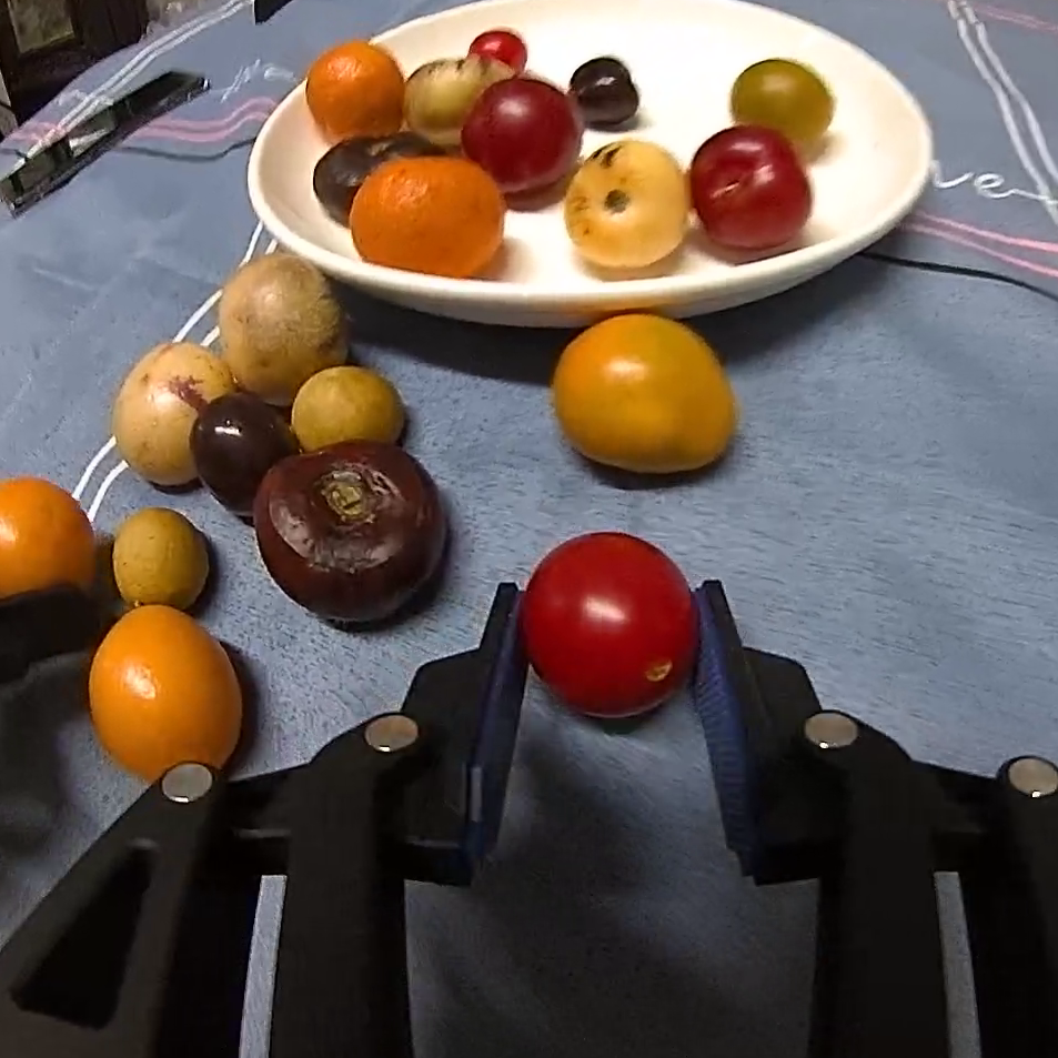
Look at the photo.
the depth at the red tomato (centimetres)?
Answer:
Roughly 10.1 cm.
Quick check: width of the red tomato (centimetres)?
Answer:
2.8 cm, roughly.
